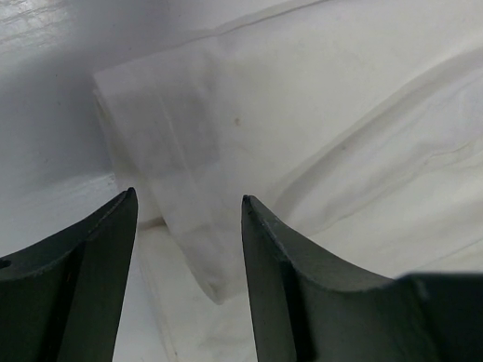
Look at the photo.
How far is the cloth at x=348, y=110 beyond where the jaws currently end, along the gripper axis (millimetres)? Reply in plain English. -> The fingertips would draw level with the cloth at x=348, y=110 after a forward move of 61 mm.
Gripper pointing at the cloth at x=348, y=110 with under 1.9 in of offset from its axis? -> no
